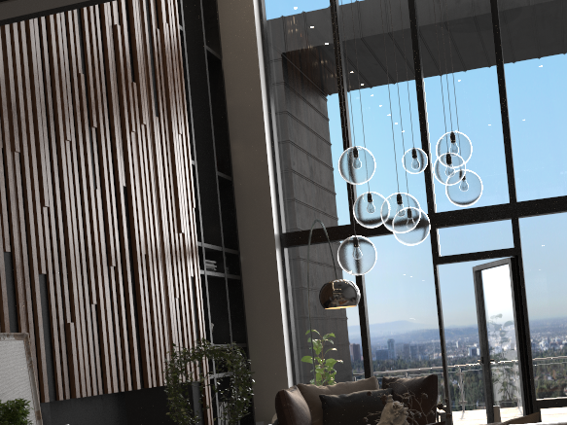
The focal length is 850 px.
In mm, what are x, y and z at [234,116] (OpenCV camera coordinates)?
(-529, -1046, 9735)

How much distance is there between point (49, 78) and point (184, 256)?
86.4 inches

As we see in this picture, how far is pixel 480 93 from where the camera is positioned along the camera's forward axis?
913 centimetres

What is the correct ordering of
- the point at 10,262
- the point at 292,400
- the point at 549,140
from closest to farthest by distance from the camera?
the point at 10,262
the point at 292,400
the point at 549,140

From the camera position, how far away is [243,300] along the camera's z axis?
370 inches

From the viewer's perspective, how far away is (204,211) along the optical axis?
9.17 m

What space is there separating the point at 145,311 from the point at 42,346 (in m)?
1.48

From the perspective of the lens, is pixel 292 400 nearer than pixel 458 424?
Yes

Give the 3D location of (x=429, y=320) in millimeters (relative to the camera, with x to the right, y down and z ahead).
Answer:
(1560, 1148, 8981)

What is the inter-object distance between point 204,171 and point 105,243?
9.24 feet

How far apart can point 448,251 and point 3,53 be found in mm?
5014

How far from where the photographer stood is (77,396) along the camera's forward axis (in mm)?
5784

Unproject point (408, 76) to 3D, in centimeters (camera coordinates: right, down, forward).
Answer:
(136, -145, 941)

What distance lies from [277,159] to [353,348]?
7.49 feet

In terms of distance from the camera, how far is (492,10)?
9.10 meters

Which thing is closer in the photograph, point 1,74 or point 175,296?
point 1,74

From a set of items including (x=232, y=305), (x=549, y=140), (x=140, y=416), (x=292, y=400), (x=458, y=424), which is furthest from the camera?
(x=458, y=424)

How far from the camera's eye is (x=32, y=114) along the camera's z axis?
19.5 ft

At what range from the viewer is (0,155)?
5.51 meters

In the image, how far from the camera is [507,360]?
29.3 feet

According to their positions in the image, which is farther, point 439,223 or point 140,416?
point 439,223

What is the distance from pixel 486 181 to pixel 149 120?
361 cm

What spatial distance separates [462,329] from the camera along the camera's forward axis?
1025 inches
